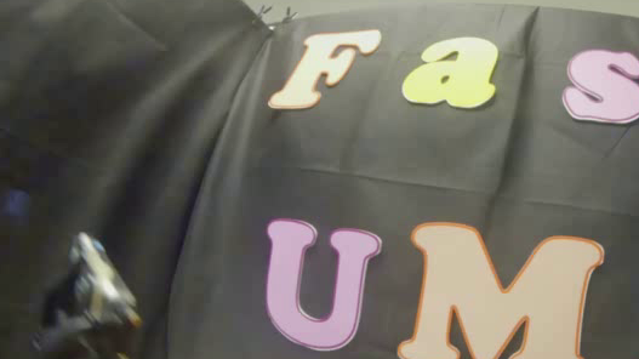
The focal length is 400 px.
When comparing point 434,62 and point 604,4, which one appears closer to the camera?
point 434,62

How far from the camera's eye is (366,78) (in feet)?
3.254

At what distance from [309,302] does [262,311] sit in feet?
0.427

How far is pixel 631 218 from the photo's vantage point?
0.554 m

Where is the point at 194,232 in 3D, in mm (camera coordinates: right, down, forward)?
(-357, 143, 1041)

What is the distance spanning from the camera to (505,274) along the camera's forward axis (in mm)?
644

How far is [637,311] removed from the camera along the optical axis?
48.8 centimetres

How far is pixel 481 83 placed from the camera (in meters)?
0.825

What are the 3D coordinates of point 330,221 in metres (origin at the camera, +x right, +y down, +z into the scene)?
(0.023, 0.103, 0.862)

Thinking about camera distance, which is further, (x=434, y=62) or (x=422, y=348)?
(x=434, y=62)

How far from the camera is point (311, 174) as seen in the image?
94.1cm

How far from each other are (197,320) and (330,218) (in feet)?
1.584

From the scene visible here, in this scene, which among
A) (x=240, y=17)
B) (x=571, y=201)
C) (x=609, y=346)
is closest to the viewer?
(x=609, y=346)

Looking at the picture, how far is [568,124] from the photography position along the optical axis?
2.278 ft

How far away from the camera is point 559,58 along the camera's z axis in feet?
2.520

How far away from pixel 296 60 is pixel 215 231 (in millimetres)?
593

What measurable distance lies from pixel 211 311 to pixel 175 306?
5.83 inches

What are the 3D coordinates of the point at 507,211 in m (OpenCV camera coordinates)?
(0.362, 0.068, 0.689)

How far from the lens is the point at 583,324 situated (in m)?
0.531

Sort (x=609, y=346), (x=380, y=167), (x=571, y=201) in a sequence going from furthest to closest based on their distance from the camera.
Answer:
(x=380, y=167) → (x=571, y=201) → (x=609, y=346)

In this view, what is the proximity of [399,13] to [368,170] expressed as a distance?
1.883 ft

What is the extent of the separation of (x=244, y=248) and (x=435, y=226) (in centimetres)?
47.5

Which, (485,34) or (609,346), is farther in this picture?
(485,34)
